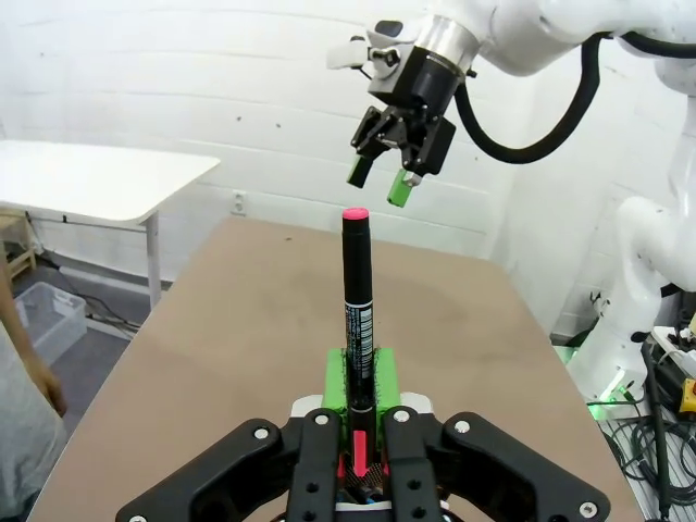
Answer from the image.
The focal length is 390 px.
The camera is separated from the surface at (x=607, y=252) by 175.4cm.
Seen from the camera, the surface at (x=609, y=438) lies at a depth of 55.1cm.
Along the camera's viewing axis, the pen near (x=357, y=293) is 12.4cm out.
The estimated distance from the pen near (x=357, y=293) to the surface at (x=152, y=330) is 40.8cm.
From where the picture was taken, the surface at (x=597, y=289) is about 185.1cm away.
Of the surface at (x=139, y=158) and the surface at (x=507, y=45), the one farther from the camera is the surface at (x=139, y=158).
